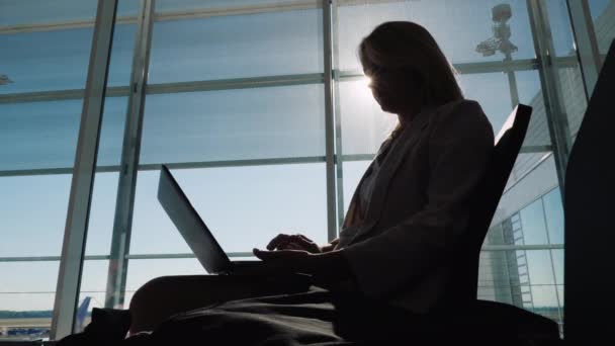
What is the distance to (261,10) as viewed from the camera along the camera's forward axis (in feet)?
14.1

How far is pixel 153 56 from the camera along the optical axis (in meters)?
4.32

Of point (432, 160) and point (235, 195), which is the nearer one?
point (432, 160)

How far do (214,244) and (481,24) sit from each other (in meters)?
3.66

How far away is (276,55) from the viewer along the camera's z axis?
418 centimetres

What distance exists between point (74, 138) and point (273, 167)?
69.4 inches

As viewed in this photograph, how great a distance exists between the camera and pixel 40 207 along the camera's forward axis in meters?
3.85

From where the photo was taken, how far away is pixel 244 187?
13.3 feet

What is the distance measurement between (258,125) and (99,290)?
1.85 metres

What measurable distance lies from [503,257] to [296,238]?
2721 mm

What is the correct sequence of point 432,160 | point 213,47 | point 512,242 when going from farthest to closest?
point 213,47 > point 512,242 > point 432,160

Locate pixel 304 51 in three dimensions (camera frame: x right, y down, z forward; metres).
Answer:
(-0.02, -1.06, 4.12)

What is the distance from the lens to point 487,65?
3896 mm

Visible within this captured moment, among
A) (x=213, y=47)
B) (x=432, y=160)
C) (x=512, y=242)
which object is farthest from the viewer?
(x=213, y=47)

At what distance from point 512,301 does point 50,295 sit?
345cm

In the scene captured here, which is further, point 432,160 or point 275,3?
point 275,3

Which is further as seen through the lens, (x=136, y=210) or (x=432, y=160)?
(x=136, y=210)

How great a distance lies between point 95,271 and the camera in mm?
3703

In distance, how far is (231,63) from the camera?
14.0 feet

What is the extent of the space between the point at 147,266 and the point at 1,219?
126 cm

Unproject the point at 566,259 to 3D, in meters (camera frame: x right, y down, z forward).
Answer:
(0.36, 0.12, 0.66)

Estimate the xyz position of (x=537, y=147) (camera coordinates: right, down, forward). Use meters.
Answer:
(1.79, -0.20, 3.69)

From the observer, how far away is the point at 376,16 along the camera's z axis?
4.04 metres
